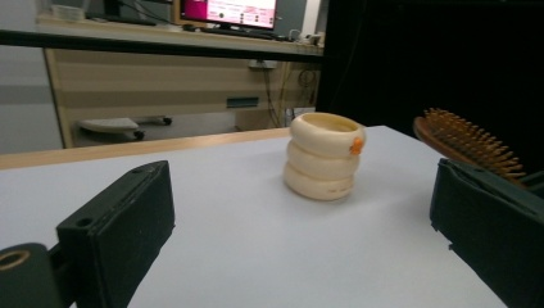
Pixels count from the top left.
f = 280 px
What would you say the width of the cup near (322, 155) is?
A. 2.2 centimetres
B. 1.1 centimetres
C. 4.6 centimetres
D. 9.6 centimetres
D
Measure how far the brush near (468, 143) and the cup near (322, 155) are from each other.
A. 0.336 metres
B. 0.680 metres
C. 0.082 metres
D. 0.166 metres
D
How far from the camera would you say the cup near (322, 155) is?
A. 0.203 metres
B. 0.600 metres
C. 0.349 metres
C
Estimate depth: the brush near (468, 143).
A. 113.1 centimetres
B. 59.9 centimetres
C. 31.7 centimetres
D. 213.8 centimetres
C
